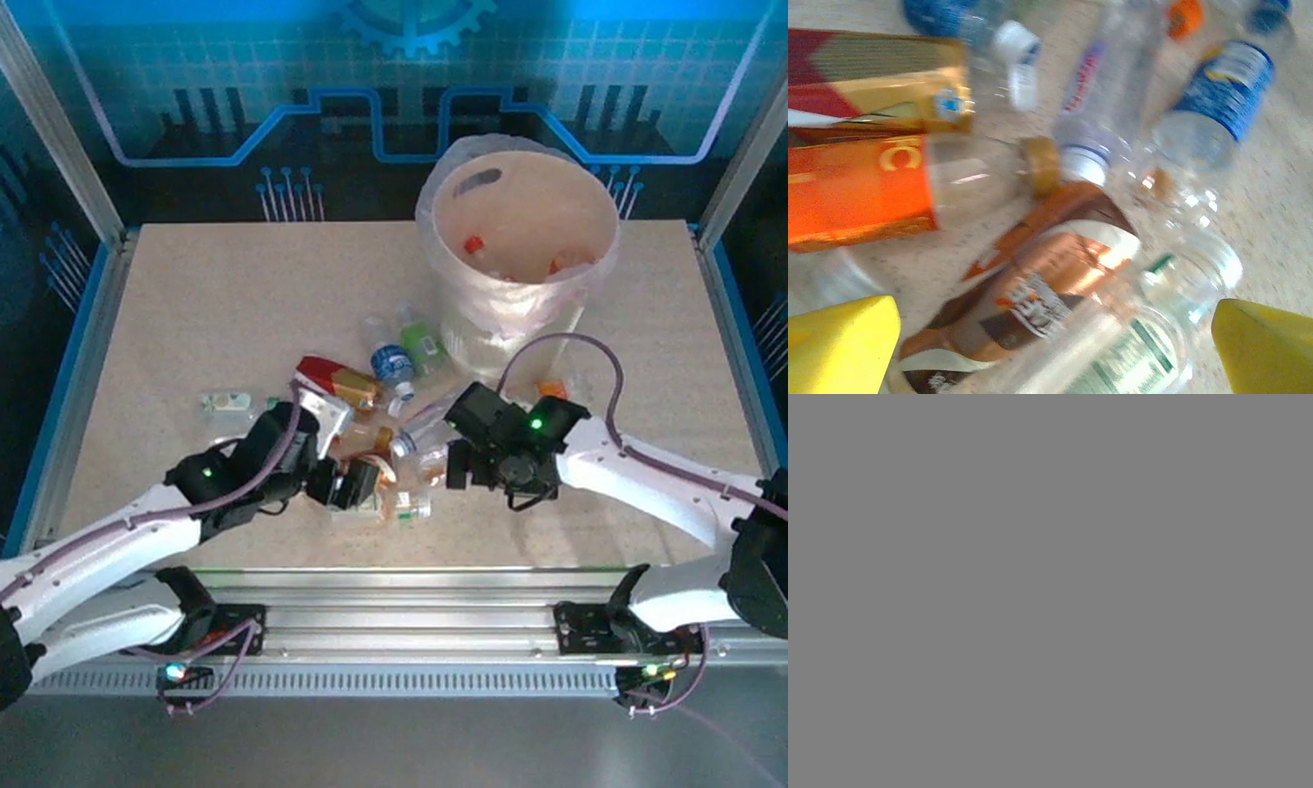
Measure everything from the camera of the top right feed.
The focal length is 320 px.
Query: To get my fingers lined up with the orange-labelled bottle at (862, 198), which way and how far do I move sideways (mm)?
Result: Just about 96 mm left.
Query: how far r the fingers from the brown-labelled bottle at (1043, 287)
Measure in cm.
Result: 6.3 cm in a straight line.
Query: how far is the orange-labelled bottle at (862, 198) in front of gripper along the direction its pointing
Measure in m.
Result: About 0.071 m along the axis.
